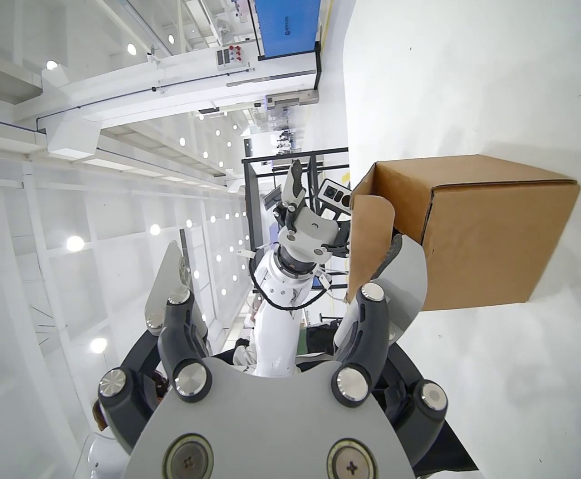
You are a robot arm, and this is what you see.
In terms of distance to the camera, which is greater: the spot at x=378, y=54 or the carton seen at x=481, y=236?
the spot at x=378, y=54
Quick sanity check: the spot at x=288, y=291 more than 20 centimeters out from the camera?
yes
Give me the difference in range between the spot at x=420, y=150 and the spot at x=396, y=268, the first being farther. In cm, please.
roughly 15.0 centimeters
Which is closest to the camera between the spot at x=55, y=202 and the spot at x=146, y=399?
the spot at x=146, y=399
